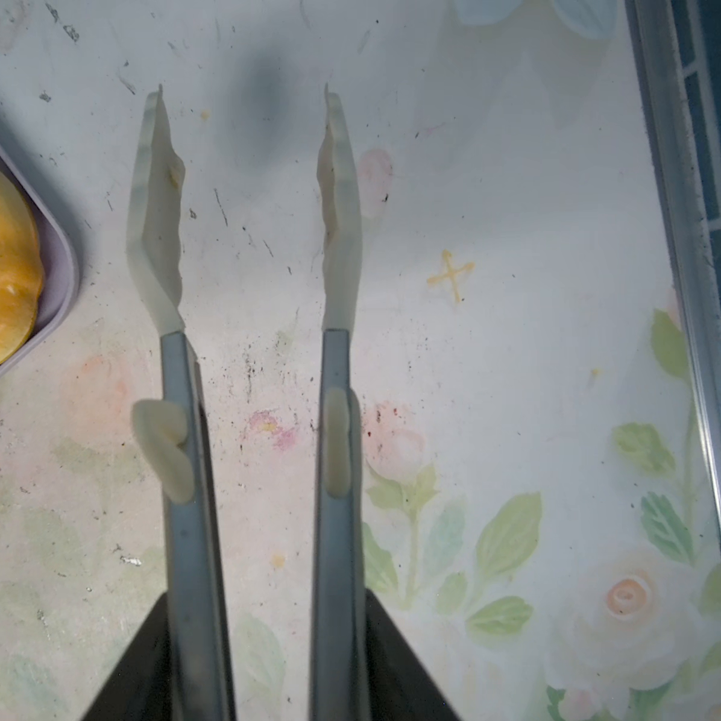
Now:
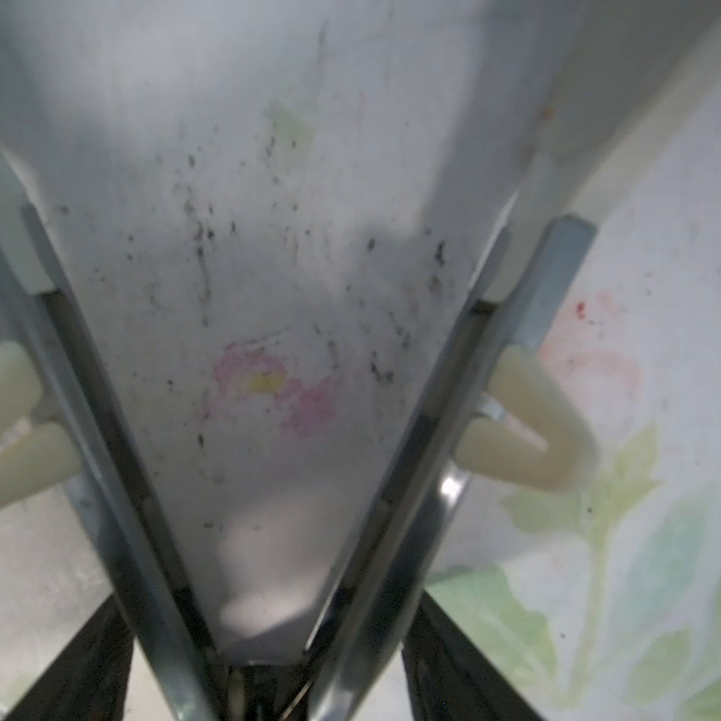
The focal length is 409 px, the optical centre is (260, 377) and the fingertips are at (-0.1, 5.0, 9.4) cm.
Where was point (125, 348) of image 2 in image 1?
[217, 408]
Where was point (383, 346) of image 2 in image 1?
[315, 417]
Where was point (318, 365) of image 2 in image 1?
[289, 422]
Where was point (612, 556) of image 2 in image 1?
[420, 526]
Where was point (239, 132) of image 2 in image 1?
[266, 338]
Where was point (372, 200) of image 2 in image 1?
[312, 364]
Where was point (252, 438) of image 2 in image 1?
[262, 449]
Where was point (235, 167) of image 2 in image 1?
[264, 349]
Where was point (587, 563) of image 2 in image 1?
[408, 528]
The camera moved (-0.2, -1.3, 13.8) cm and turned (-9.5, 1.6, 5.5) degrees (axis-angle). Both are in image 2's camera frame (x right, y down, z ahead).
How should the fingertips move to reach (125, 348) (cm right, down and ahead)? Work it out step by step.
In image 1: (217, 408)
Lens distortion: small
Corrected for the turn = (217, 408) rotated by (9.5, -1.6, -5.5) degrees = (205, 345)
Parallax in x = 205 − 125 = 80 px
Pixels from centre = 205 − 260 = -55 px
Depth = (focal length × move right − pixels from centre × move ahead) ÷ parallax = (409 × (-0.2) − (-55) × 13.8) ÷ 80 = (-81.8 − (-759)) ÷ 80 = 677.2 ÷ 80 = 8.5 cm
Right of the camera = (x − centre x) × depth ÷ focal length = (125 − 260) × 8.5 ÷ 409 = -2.8 cm
Down from the camera = (y − centre y) × depth ÷ focal length = (348 − 377) × 8.5 ÷ 409 = -0.6 cm
From the fingertips = (right, down, depth) − fingertips = (-2.8, -0.6, 8.5) − (-0.1, 5.0, 9.4) = (-2.7, -5.6, -0.9) cm
Between the fingers? no
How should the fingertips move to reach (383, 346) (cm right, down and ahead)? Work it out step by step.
In image 1: (315, 417)
Lens distortion: small
Corrected for the turn = (315, 417) rotated by (9.5, -1.6, -5.5) degrees = (304, 344)
Parallax in x = 304 − 383 = -79 px
Pixels from centre = 304 − 260 = 44 px
Depth = (focal length × move right − pixels from centre × move ahead) ÷ parallax = (409 × (-0.2) − 44 × 13.8) ÷ (-79) = (-81.8 − 607.2) ÷ (-79) = -689 ÷ (-79) = 8.7 cm
Right of the camera = (x − centre x) × depth ÷ focal length = (383 − 260) × 8.7 ÷ 409 = 2.6 cm
Down from the camera = (y − centre y) × depth ÷ focal length = (346 − 377) × 8.7 ÷ 409 = -0.7 cm
From the fingertips = (right, down, depth) − fingertips = (2.6, -0.7, 8.7) − (-0.1, 5.0, 9.4) = (2.7, -5.7, -0.7) cm
Between the fingers? no
